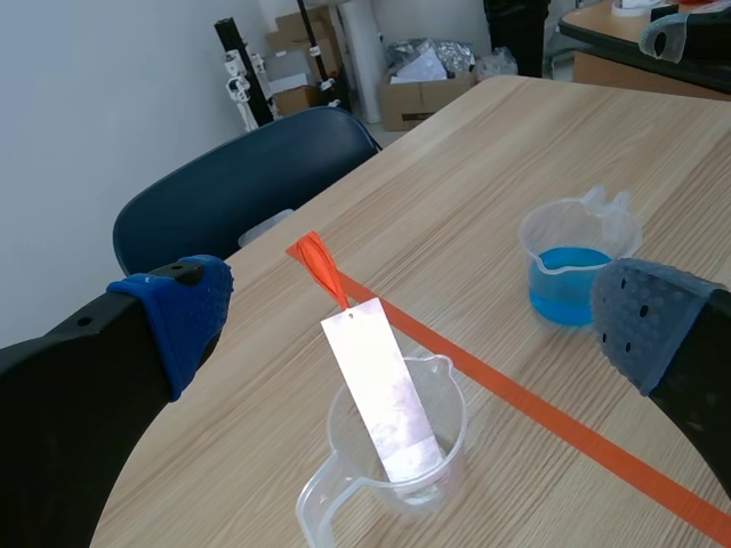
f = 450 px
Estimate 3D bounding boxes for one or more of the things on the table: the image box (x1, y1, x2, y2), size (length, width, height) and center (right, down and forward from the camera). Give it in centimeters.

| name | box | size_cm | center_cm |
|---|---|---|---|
| clear plastic measuring cup | [520, 186, 642, 325] | [10.5, 8.8, 8.9] | [19.2, -0.7, 40.8] |

